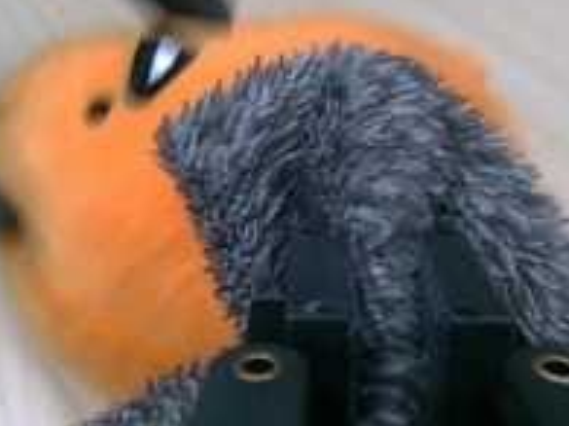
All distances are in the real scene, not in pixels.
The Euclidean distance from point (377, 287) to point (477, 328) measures 2 cm.
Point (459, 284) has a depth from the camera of 8 cm.
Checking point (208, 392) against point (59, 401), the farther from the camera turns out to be point (59, 401).
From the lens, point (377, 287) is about 9 cm away.
